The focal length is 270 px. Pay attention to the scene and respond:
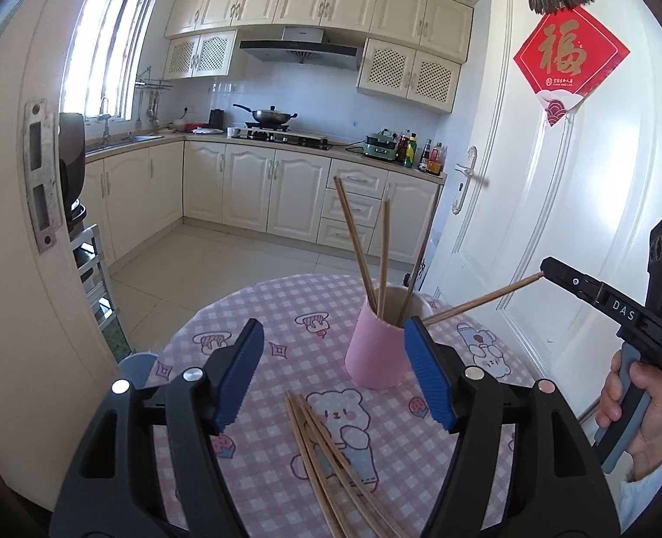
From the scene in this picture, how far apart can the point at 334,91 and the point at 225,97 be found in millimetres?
1042

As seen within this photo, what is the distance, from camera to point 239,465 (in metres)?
0.194

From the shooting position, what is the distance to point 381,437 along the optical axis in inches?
9.80

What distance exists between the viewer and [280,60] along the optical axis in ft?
5.683

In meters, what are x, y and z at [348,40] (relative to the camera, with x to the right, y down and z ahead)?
(0.132, -1.802, 1.530)

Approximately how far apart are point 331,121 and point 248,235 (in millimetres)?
1209

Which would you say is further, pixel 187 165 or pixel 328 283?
pixel 187 165

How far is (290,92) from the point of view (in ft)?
6.360

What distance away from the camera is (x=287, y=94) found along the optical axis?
6.391ft

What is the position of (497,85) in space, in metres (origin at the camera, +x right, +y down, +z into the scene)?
(0.538, -0.581, 0.575)

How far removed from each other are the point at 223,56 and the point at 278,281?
2.238 meters

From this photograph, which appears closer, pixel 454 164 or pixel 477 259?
pixel 477 259

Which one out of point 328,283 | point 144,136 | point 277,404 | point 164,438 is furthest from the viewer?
point 144,136

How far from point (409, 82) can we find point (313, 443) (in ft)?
7.130

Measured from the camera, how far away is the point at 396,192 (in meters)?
1.791

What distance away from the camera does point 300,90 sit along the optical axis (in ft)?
6.312

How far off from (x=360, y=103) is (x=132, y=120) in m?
2.016

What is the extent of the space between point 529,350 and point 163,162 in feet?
7.253

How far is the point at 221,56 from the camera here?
155.6 centimetres

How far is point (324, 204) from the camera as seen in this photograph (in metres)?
1.901

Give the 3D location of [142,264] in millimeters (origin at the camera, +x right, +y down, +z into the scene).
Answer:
(-1288, -13, 1487)

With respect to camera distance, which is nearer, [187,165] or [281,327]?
[281,327]

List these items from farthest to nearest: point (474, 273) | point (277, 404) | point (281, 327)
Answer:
1. point (474, 273)
2. point (281, 327)
3. point (277, 404)
